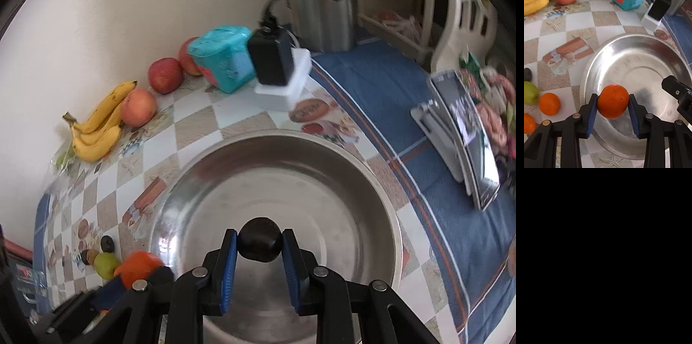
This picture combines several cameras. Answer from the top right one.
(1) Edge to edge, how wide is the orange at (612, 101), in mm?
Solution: About 32 mm across.
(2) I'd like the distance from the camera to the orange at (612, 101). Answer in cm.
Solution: 10.1 cm.
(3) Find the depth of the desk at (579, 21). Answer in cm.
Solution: Somewhere near 21.7 cm.
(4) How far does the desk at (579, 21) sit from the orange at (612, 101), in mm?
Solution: They're about 200 mm apart.
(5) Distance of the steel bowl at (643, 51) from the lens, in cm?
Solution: About 21.2 cm from the camera.
